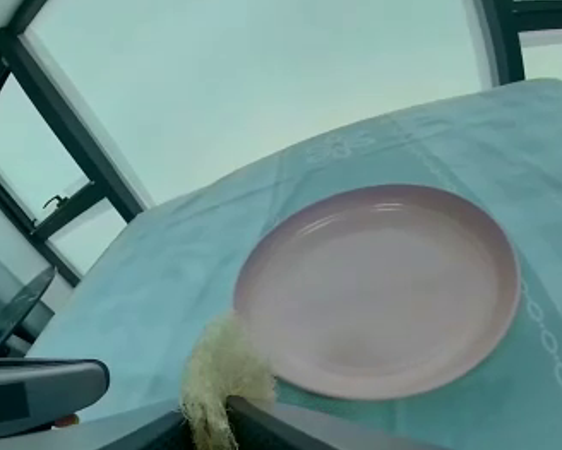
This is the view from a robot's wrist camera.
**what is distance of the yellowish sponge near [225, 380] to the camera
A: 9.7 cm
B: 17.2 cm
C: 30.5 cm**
A: 9.7 cm

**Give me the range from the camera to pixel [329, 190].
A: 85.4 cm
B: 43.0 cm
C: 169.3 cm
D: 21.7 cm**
B: 43.0 cm

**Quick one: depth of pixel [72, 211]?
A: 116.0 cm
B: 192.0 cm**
A: 116.0 cm

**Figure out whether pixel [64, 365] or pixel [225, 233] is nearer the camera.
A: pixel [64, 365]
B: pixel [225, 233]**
A: pixel [64, 365]

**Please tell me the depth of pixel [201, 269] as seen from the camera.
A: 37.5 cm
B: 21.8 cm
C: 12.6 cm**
A: 37.5 cm

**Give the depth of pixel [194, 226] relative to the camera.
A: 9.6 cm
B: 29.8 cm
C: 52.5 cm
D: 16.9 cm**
C: 52.5 cm

